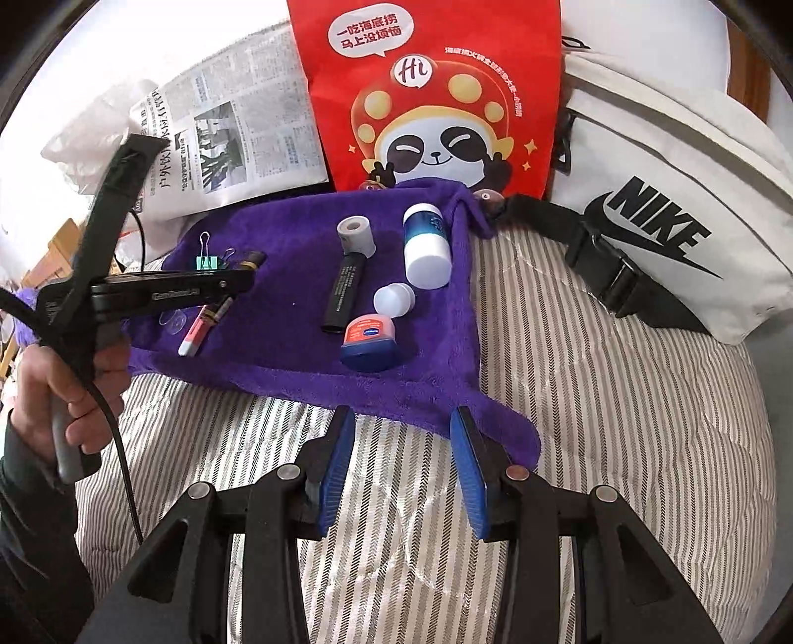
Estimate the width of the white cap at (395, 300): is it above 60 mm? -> no
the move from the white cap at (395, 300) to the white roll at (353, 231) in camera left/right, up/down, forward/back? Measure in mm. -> left 36 mm; up 64 mm; forward 39 mm
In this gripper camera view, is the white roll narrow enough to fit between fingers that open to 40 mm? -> yes
